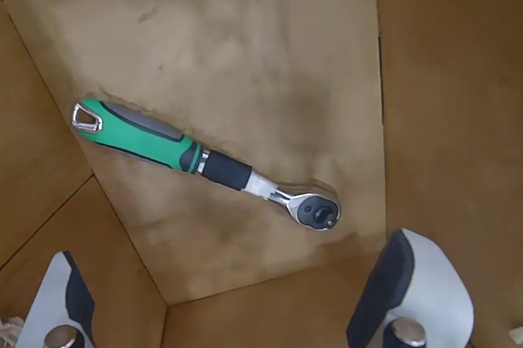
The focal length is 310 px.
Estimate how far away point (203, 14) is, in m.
0.190
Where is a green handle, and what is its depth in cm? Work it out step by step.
Position in the image: (141, 138)
Edge pixels: (73, 112), (201, 155)
Size in the image = √((201 − 73)² + (155 − 112)²) = 135 px
Actual size ≈ 8.5 cm
Distance from the camera = focal length × actual size ÷ size in the image = 310 × 8.5 ÷ 135 = 19.5 cm
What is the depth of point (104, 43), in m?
0.194
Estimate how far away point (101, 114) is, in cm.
19.6
